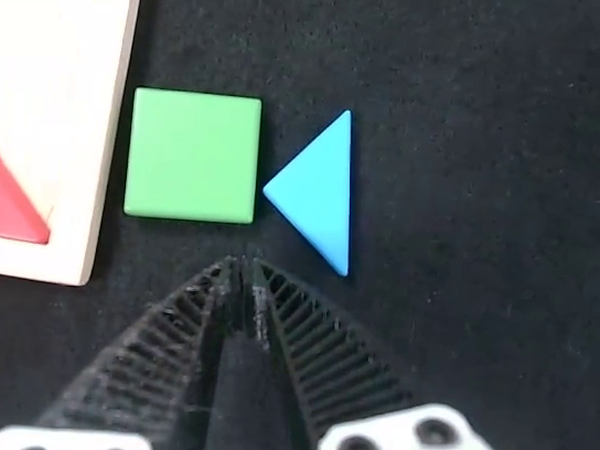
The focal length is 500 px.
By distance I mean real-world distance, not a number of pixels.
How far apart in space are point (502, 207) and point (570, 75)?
5.0 centimetres

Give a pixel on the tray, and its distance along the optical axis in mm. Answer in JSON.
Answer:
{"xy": [57, 116], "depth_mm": 147}

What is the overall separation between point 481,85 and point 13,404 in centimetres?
17.3

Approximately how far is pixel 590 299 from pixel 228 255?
0.379ft

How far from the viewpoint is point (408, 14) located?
16.2cm

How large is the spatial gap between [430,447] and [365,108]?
4.24 inches

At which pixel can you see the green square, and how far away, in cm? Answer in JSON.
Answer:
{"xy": [194, 153], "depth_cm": 14.4}

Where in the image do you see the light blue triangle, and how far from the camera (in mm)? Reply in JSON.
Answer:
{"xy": [320, 192], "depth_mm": 149}

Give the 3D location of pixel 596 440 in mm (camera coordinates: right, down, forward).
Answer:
(93, 68, 163)

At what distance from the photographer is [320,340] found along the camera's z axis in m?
0.102

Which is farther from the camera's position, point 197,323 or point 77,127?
point 77,127

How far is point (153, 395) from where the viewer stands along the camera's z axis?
0.087m

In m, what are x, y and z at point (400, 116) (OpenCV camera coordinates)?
(0.032, -0.035, 0.160)

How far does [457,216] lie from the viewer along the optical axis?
0.529 feet

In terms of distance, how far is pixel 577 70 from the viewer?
16.7 centimetres

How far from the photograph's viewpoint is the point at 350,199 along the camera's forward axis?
158mm

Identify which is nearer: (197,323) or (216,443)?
(197,323)

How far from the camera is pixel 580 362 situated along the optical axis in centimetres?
16.3

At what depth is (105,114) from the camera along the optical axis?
0.473ft
